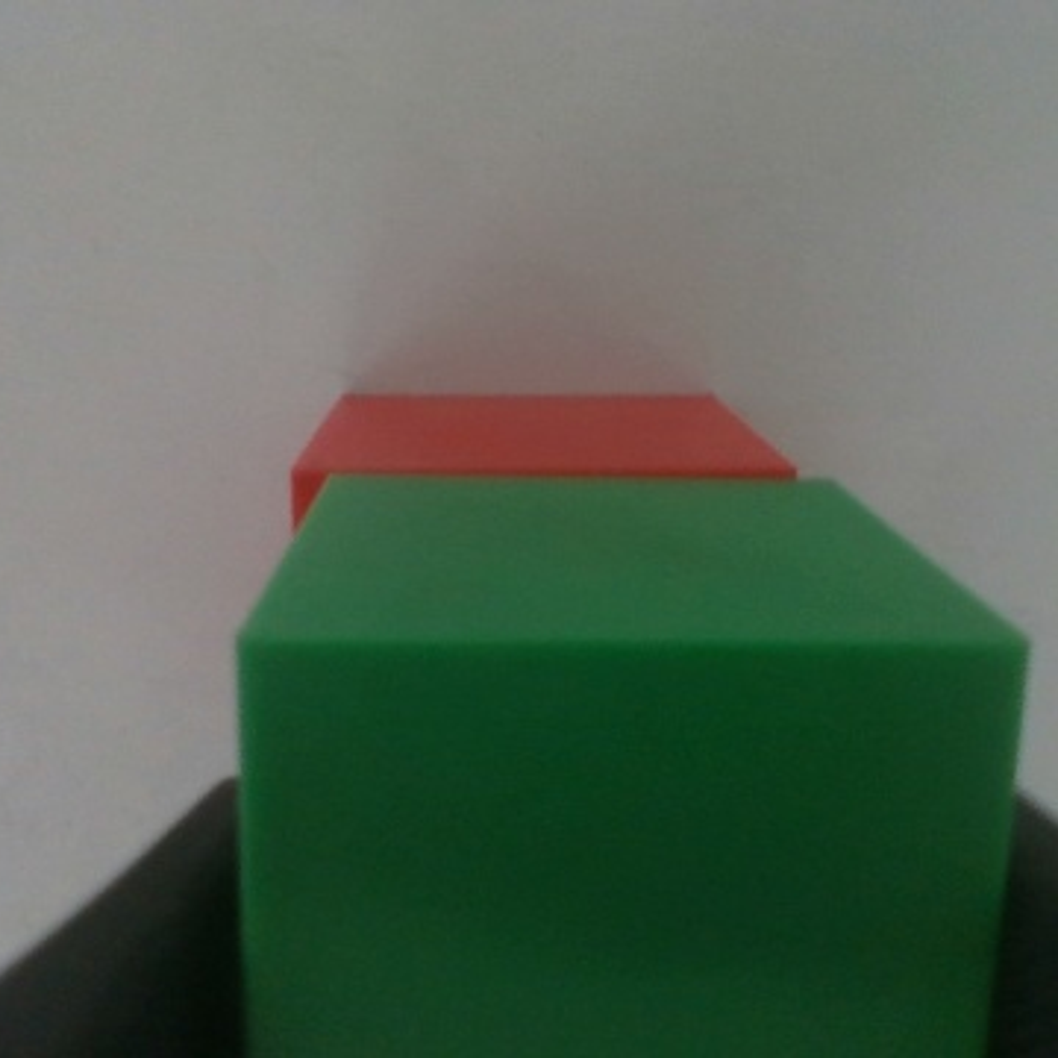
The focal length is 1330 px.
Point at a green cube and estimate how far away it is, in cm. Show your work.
Pixel: (633, 703)
Opposite edges: (245, 767), (1012, 767)
Span in pixels = 1012 - 245 = 767 px
Actual span ≈ 5.3 cm
Depth = focal length · actual span / span in pixels = 1330 · 5.3 / 767 = 9.2 cm
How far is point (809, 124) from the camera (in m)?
0.168
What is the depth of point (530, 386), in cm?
17.4
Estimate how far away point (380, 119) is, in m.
0.165
